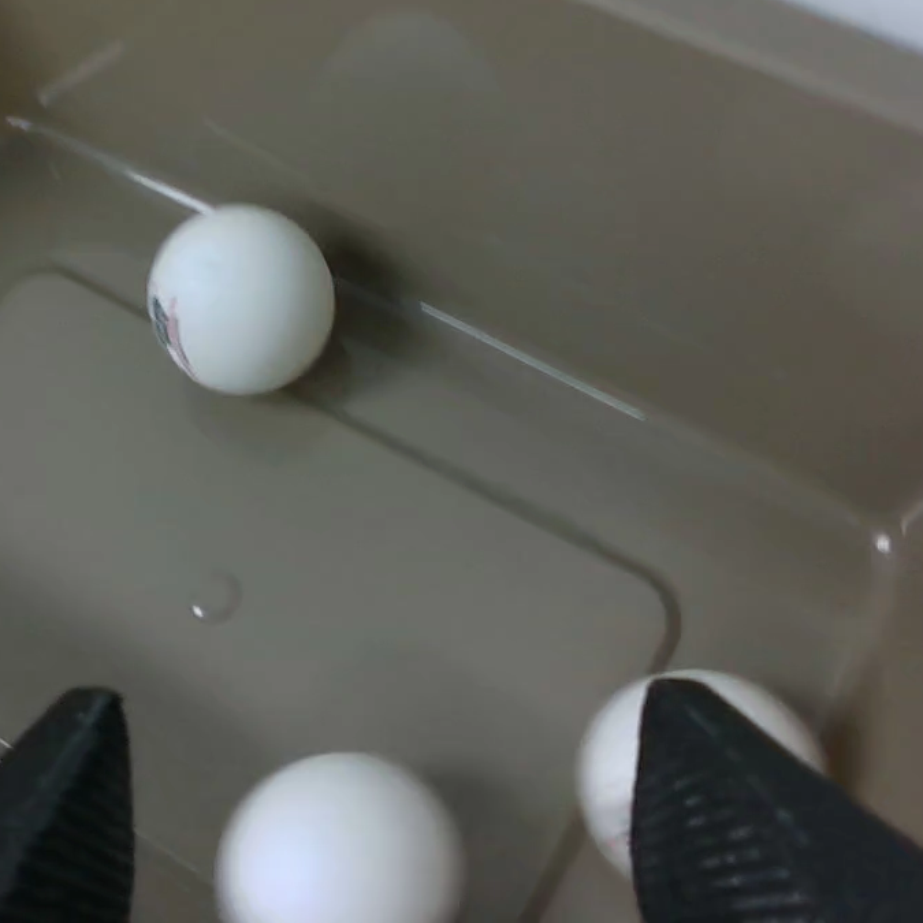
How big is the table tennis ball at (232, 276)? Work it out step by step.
Actual size ≈ 4.0 cm
Endpoints: (208, 212), (275, 388)
Size in the image = √((275 - 208)² + (388 - 212)²) = 188 px
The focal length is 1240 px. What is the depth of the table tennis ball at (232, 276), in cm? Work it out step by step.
Distance from the camera = focal length × actual size / size in the image = 1240 × 4.0 / 188 = 26.4 cm
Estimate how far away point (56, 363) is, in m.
0.293
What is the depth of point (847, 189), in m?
0.209
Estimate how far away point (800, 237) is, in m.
0.221
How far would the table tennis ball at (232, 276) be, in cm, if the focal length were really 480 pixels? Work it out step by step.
Distance from the camera = focal length × actual size / size in the image = 480 × 4.0 / 188 = 10.2 cm
